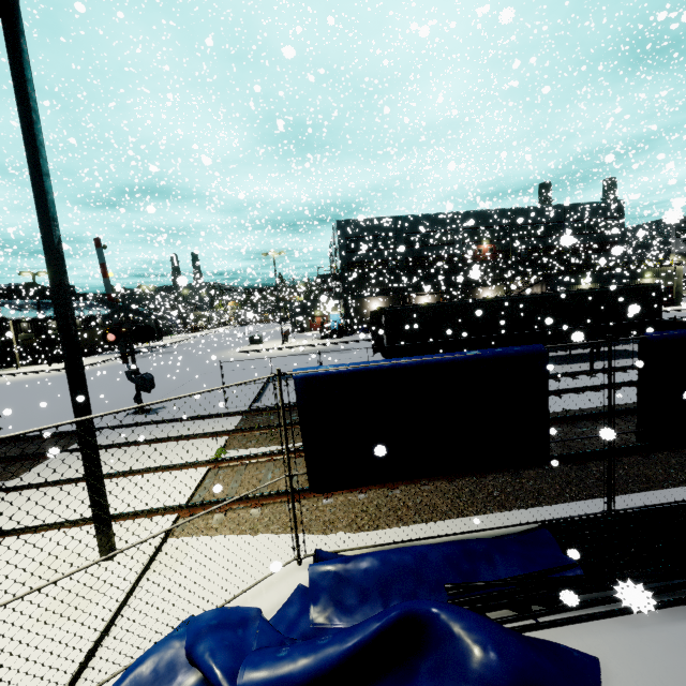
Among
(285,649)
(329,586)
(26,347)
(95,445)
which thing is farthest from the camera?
(26,347)

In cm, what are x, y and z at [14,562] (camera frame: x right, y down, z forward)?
(-573, 382, 598)

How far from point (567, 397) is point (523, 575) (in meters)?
9.09

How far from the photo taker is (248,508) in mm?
7098

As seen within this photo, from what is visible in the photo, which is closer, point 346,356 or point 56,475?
point 56,475

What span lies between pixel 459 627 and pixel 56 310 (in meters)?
6.89

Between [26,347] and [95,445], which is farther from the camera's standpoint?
[26,347]

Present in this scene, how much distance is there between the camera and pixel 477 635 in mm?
3562

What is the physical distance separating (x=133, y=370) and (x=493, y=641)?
1550 centimetres

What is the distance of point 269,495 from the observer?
283 inches

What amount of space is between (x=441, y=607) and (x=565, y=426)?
769 centimetres

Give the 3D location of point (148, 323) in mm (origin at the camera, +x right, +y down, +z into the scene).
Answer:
(-25736, -2623, 45375)

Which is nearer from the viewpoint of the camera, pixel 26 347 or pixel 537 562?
pixel 537 562

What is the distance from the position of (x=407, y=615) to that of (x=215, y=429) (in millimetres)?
9611

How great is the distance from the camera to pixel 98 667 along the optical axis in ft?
13.6

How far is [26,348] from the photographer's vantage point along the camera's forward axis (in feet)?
144

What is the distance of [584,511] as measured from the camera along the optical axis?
5887mm

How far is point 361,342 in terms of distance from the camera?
3572 cm

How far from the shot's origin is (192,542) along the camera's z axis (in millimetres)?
6293

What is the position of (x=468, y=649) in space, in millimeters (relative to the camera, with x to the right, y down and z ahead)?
(1283, 3117, 3494)

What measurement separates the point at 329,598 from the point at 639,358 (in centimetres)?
608

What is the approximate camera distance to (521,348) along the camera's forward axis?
5.42 metres

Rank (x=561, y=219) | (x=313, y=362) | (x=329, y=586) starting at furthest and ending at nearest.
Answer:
(x=561, y=219) > (x=313, y=362) > (x=329, y=586)
